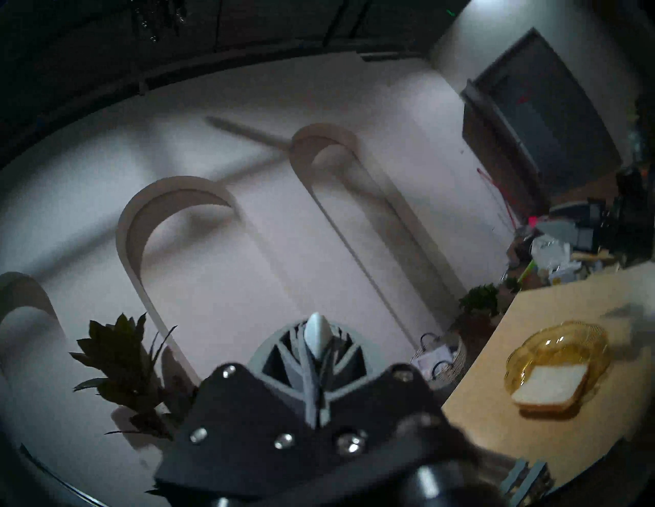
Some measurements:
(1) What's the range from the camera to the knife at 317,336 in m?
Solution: about 0.10 m
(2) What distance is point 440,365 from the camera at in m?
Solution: about 1.31 m
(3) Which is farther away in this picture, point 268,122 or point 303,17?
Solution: point 303,17
